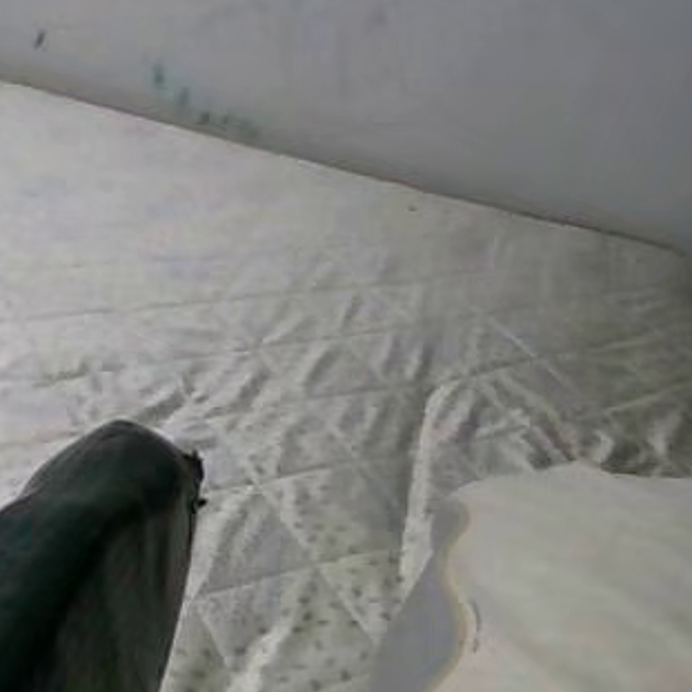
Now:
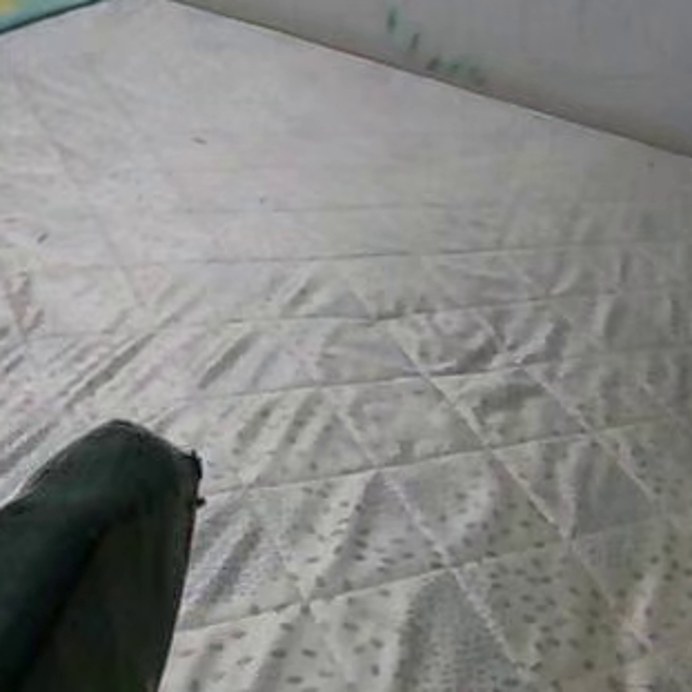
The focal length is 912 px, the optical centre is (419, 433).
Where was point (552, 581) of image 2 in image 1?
hidden
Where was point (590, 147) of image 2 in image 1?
[353, 194]
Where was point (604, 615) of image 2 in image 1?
[212, 675]
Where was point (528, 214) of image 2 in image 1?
[262, 263]
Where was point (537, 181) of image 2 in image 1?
[283, 229]
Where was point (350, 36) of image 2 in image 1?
[119, 93]
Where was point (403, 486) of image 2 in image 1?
hidden
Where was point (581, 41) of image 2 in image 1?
[343, 90]
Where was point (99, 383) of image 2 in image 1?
out of view
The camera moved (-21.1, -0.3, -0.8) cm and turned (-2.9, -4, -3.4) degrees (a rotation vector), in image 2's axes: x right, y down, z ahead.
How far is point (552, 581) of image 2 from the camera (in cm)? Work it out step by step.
Same point in image 1: hidden, so can't triangulate
Estimated depth ≈ 58.6 cm
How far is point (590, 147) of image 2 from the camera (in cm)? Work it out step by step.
Same point in image 1: (353, 194)
Lens distortion: small
Without the rotation = (353, 194) rotated by (2.9, 4, 3.4) degrees = (432, 143)
Disparity in x = 432 - 590 = -158 px
Pixels from centre = 432 - 419 = 13 px
Depth = (focal length · move right - pixels from centre · move ahead) / disparity = (912 · (-21.1) - 13 · (-0.8)) / (-158) = (-19243.2 - (-10.4)) / (-158) = -19232.8 / (-158) = 121.7 cm
